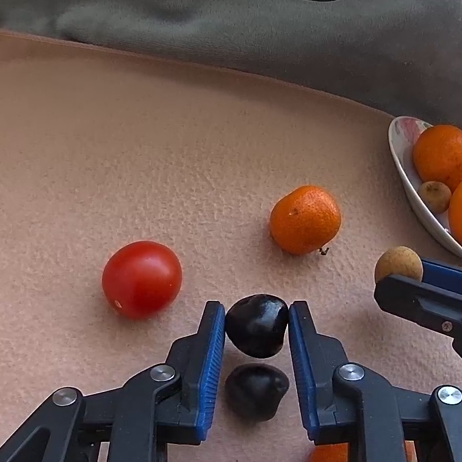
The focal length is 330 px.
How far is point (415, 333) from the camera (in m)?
0.169
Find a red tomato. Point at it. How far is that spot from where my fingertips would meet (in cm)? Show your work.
Where the fingertips would meet: pixel (256, 311), depth: about 13.1 cm
Red tomato: pixel (141, 279), depth: about 11.5 cm
Ahead = object depth - fingertip depth = 11.5 - 13.1 = -1.6 cm
Right of the fingertips: about -4.3 cm
Down from the fingertips: about -1.5 cm
Distance = sqrt(ahead^2 + right^2 + down^2) = sqrt((-1.6)^2 + (-4.3)^2 + (-1.5)^2) = 4.8 cm
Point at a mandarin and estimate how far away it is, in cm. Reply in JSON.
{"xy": [304, 219], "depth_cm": 15.2}
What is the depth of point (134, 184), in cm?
16.2
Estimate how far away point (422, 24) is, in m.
0.200
